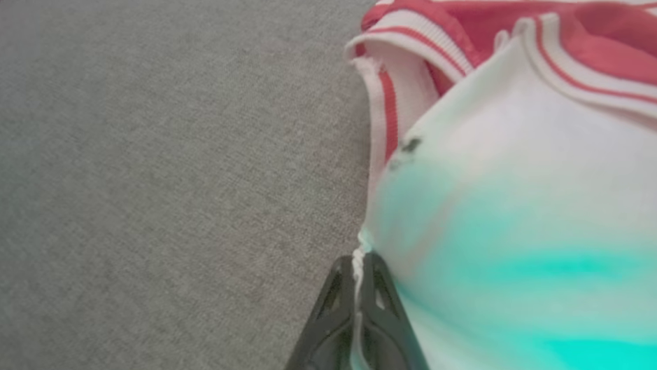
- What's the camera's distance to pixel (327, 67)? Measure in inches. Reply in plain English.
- The camera's distance to pixel (327, 67) comes out to 5.8 inches.
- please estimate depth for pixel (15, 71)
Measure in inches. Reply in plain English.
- Pixel (15, 71) has a depth from the camera of 7.7 inches.
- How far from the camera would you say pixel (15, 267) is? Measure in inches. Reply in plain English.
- The depth at pixel (15, 267) is 4.8 inches.
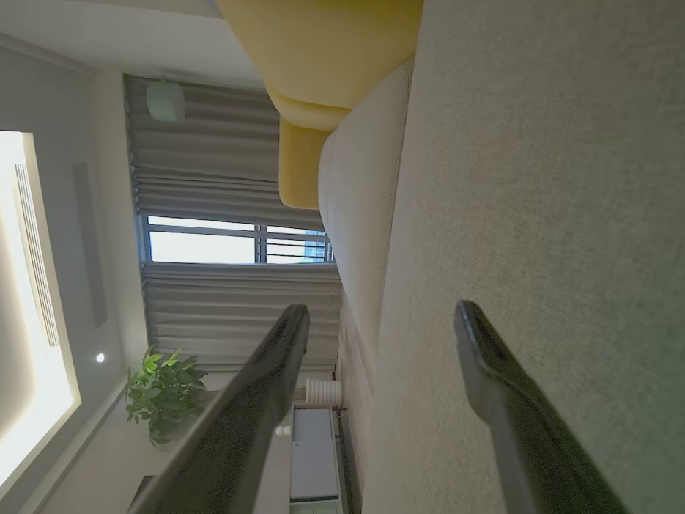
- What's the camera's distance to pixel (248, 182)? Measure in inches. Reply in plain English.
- The camera's distance to pixel (248, 182) comes out to 142.8 inches.
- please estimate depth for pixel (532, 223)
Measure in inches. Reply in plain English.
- Pixel (532, 223) has a depth from the camera of 6.2 inches.
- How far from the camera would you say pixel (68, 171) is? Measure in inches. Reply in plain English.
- The depth at pixel (68, 171) is 121.6 inches.
